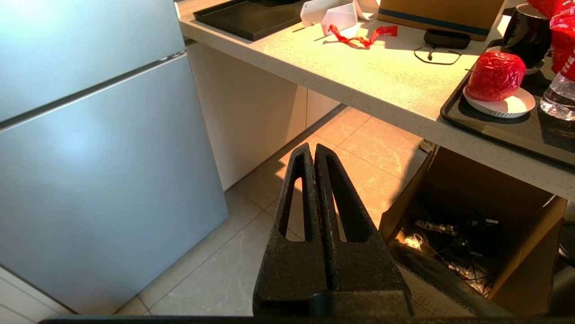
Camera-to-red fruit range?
It's roughly 44.5 cm from the lens.
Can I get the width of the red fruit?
It's about 7.3 cm across.
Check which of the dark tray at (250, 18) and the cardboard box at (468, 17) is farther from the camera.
The farther one is the dark tray.
